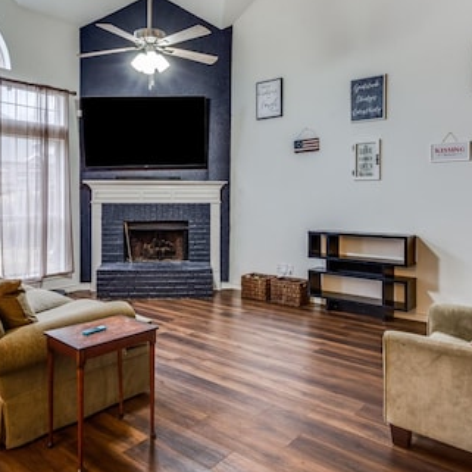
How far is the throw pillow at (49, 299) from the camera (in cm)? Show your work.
Edges: (25, 293), (72, 301)
Physical span ≈ 35.9 cm
Span in the image = √((72 - 25)² + (301 - 293)²) = 48 px
Focal length ≈ 440 px
Depth = focal length · physical span / span in the image = 440 · 35.9 / 48 = 329.1 cm
